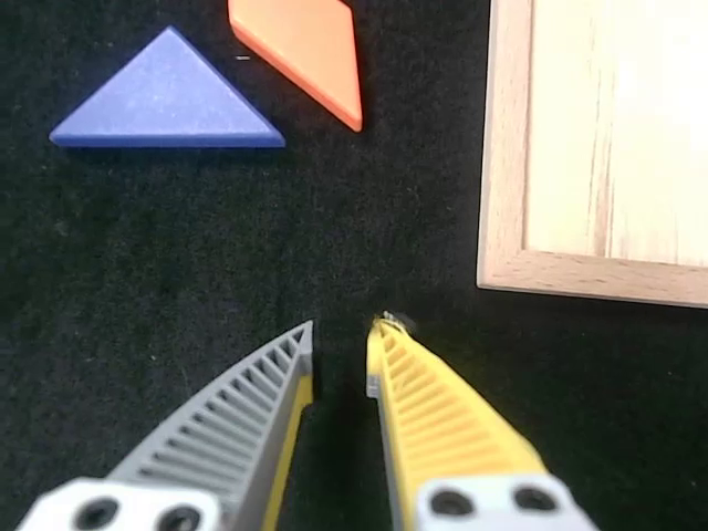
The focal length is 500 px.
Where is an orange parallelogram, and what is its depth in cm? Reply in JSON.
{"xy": [303, 38], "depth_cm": 13.9}
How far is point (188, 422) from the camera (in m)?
0.092
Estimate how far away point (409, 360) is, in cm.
11.3
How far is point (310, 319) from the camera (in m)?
0.138
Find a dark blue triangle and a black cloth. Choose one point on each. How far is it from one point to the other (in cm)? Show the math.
Dark blue triangle: at (168, 100), depth ≈ 13.8 cm
Black cloth: at (153, 264), depth ≈ 14.2 cm
Difference across the image ≈ 4.5 cm
Depth difference = 14.2 - 13.8 = 0.4 cm
Total distance = √(difference across the image² + depth difference²) = √(4.5² + 0.4²) = 4.5 cm
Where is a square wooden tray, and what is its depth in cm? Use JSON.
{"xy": [595, 166], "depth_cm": 13.9}
